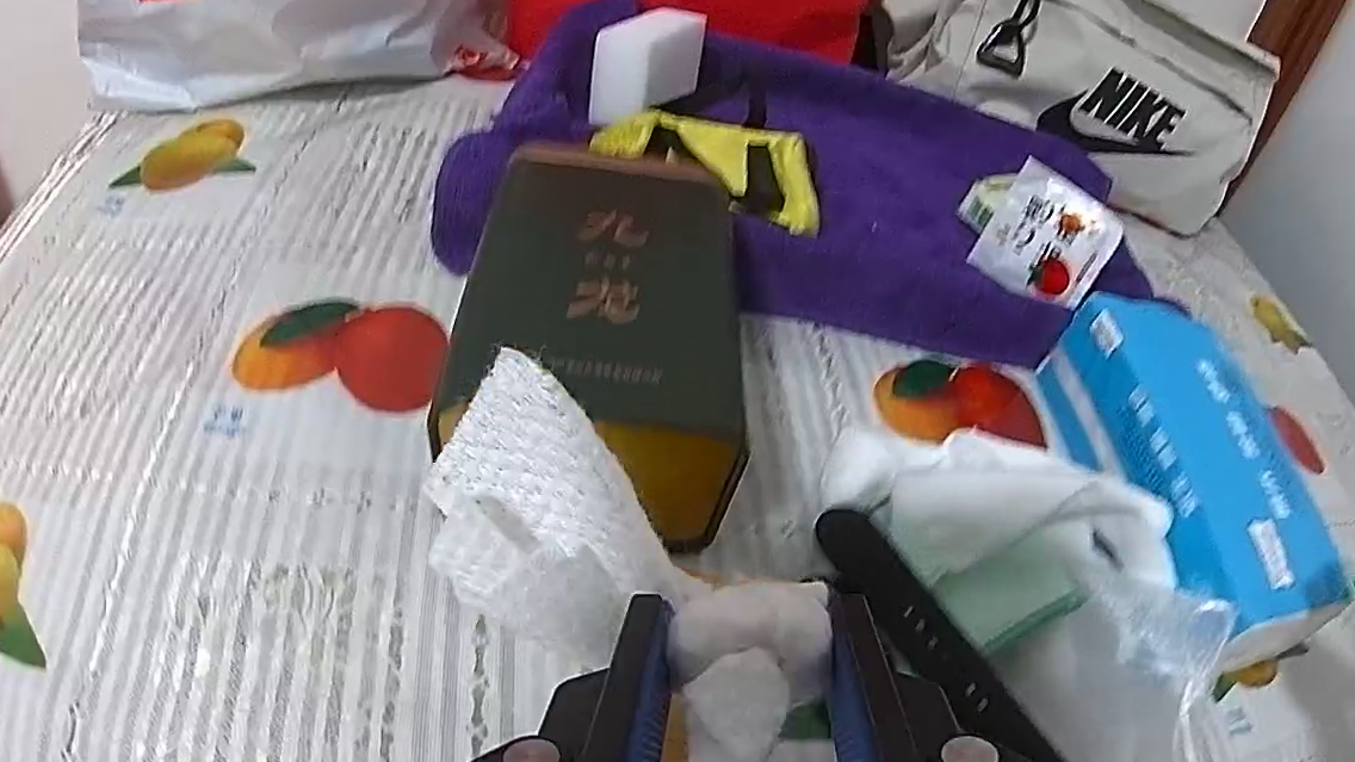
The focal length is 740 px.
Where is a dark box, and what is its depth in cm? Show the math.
Pixel: (604, 320)
Edges: (462, 295), (742, 376)
Span in pixels = sqrt((742 - 462)^2 + (376 - 295)^2) = 291 px
Actual span: about 7.8 cm
Depth = focal length * actual span / span in pixels = 740 * 7.8 / 291 = 19.8 cm
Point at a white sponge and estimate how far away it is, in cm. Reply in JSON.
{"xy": [645, 63], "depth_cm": 32.1}
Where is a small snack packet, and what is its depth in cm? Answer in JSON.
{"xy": [1045, 224], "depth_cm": 34.2}
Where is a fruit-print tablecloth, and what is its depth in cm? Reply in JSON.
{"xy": [162, 618], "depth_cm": 15.9}
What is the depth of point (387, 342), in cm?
24.2
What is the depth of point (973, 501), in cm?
21.3
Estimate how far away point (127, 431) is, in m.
0.187
